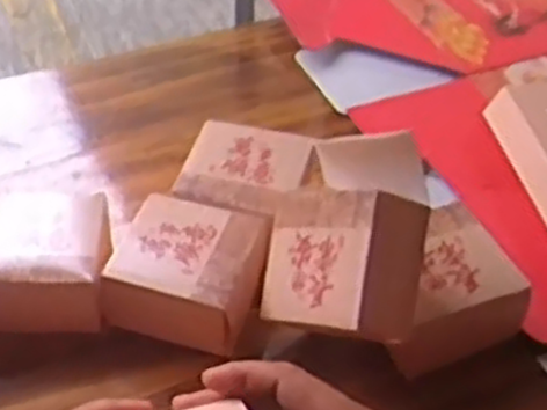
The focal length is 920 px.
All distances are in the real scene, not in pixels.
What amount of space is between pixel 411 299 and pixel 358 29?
1.274ft

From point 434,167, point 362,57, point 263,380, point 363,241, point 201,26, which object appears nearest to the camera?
point 263,380

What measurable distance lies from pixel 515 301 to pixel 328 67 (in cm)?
33.7

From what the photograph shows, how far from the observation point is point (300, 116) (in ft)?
2.647

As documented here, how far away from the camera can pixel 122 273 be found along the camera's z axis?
1.933 feet

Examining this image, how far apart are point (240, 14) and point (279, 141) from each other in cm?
88.0

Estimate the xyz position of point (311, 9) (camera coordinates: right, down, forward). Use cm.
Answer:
(3.5, -18.7, 90.7)

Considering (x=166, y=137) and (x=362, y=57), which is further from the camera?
(x=362, y=57)

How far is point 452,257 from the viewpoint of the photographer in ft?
1.998

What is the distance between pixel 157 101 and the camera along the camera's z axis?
31.69 inches

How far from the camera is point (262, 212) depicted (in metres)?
0.637

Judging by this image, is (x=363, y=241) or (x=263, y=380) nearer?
(x=263, y=380)

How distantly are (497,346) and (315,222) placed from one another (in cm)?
15.0

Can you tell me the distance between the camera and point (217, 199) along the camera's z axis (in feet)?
2.139

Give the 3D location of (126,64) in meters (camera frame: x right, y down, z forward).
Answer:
(-0.136, -0.130, 0.853)

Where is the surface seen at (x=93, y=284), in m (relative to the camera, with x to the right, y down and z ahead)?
(-0.118, 0.052, 0.590)

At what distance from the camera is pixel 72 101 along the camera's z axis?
2.630 feet

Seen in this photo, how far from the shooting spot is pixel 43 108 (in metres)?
0.806

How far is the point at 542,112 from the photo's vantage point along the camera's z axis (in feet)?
2.513

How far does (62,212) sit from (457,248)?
266 millimetres

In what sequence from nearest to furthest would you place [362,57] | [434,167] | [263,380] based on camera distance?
[263,380], [434,167], [362,57]

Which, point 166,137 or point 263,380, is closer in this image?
point 263,380

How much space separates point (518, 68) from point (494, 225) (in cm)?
20.0
